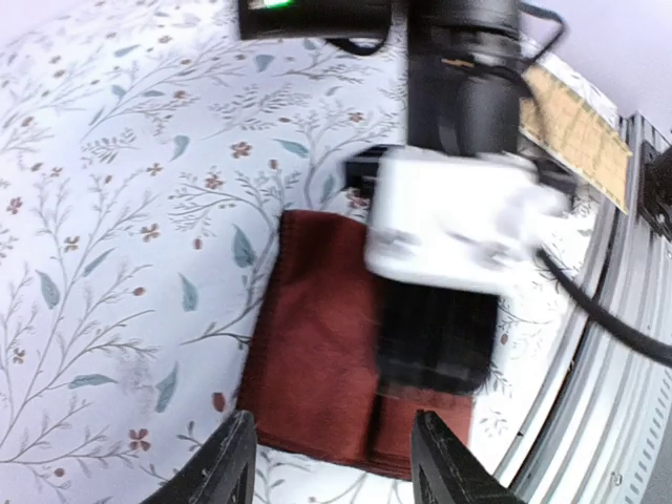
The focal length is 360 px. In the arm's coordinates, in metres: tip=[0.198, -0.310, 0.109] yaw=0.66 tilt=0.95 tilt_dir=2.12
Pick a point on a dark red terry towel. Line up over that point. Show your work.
Dark red terry towel: pixel (309, 385)
Going straight down, the gripper lands at: (308, 426)
Offset right in the image ≈ 0.000 m
Offset up in the image ≈ 0.021 m
Image right, in the arm's axes = (cos(yaw), sin(yaw)) = (cos(0.66), sin(0.66)) = (0.790, 0.613)
Image up, in the arm's axes = (-sin(yaw), cos(yaw)) = (-0.613, 0.790)
Move = offset right × image right + offset up × image up = 0.000 × (0.790, 0.613) + 0.021 × (-0.613, 0.790) = (-0.013, 0.017) m
Goal = tip + move = (0.198, -0.310) + (-0.013, 0.017) = (0.185, -0.293) m
Distance to move = √((-0.013)² + 0.017²) = 0.021 m
Lined up already (within 0.02 m)? 0.021 ≥ 0.02, so no
